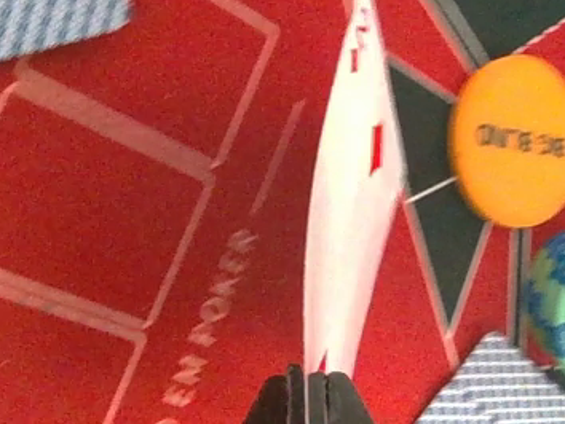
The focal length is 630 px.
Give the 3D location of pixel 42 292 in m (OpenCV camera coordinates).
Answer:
(-0.047, 0.016, 0.124)

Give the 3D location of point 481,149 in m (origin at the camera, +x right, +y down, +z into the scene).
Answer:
(0.054, -0.017, 0.168)

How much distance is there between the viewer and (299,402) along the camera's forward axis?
8.1cm

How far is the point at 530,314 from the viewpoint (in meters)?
0.182

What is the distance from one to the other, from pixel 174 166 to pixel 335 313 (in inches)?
2.16

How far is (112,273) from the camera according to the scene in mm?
130

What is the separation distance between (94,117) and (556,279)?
0.430ft

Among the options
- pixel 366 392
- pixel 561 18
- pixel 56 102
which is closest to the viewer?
pixel 56 102

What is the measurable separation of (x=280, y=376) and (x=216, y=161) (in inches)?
2.49

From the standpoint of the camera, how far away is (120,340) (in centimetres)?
13.1

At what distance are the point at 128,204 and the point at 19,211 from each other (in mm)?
21

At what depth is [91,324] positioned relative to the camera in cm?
12.8

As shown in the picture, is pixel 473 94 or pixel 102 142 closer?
pixel 102 142

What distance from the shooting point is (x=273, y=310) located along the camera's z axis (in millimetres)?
147

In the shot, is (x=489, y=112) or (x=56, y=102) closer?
(x=56, y=102)

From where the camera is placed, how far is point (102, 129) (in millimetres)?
128

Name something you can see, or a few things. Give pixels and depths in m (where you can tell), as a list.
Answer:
- orange marker disc (516,141): 0.172 m
- single card (350,172)

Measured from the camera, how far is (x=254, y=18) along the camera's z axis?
141 millimetres
